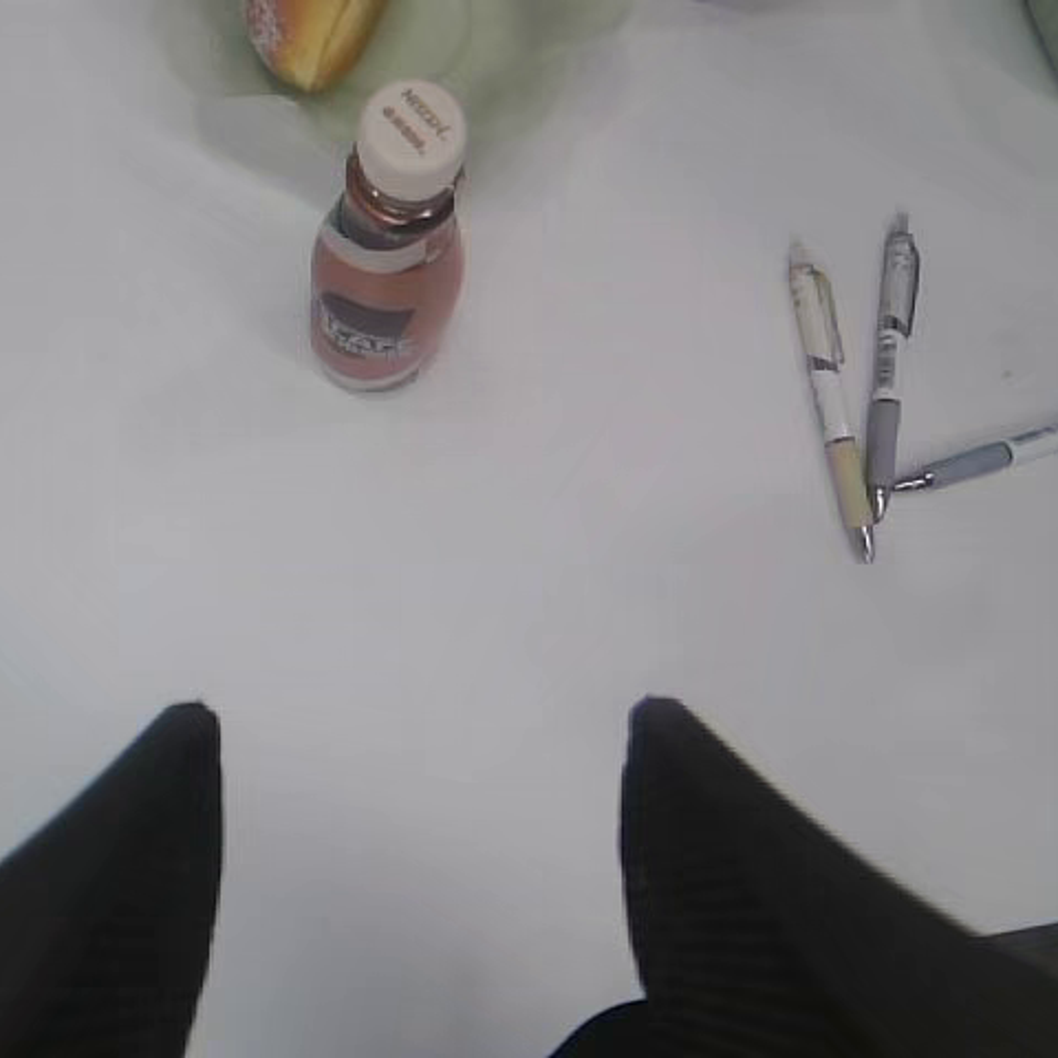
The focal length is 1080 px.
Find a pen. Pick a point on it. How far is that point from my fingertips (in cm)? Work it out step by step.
Where the fingertips would meet: pixel (422, 779), depth ≈ 12.0 cm
Pen: pixel (814, 309), depth ≈ 49.7 cm
Forward = object depth − fingertip depth = 49.7 − 12.0 = 37.7 cm
Right of the fingertips ≈ 18.6 cm
Down from the fingertips ≈ -11.6 cm
Straight-line distance = √(forward² + right² + down²) = √(37.7² + 18.6² + (-11.6)²) = 43.6 cm
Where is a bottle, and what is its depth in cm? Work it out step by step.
Position in the image: (389, 254)
Edges: (320, 233), (459, 238)
Size in the image = √((459 − 320)² + (238 − 233)²) = 139 px
Physical size ≈ 4.9 cm
Depth = focal length × physical size / size in the image = 1080 × 4.9 / 139 = 38.1 cm
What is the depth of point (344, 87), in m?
0.496
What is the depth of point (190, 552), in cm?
45.0
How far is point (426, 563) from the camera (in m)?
0.458
